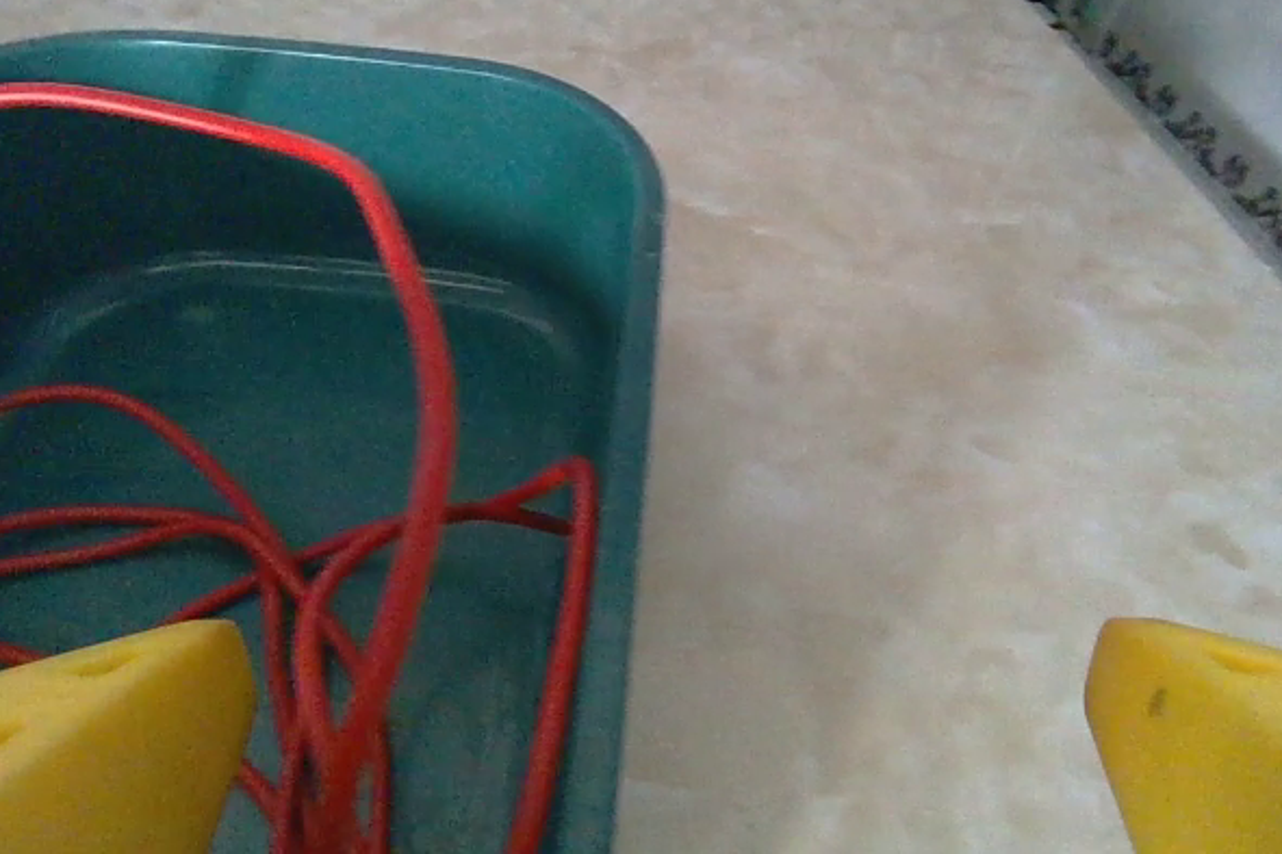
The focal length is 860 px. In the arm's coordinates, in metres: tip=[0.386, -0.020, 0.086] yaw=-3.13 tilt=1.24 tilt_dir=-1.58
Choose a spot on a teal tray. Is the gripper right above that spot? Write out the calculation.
Teal tray: pixel (178, 269)
Where the gripper would land: below the picture
Gap right in the picture: about -0.126 m
Gap up in the picture: about 0.131 m
Picture right, in the arm's axes = (cos(yaw), sin(yaw)) = (cos(-3.13), sin(-3.13)) = (-1.000, -0.012)
Picture up, in the arm's axes = (-sin(yaw), cos(yaw)) = (0.012, -1.000)
Move = gap right * picture right + gap up * picture up = -0.126 * (-1.000, -0.012) + 0.131 * (0.012, -1.000) = (0.128, -0.129) m
New position = tip + move = (0.386, -0.020) + (0.128, -0.129) = (0.514, -0.149) m
Distance to move = sqrt(0.128^2 + (-0.129)^2) = 0.182 m
Lined up (within 0.02 m)? 0.182 >= 0.02, so no
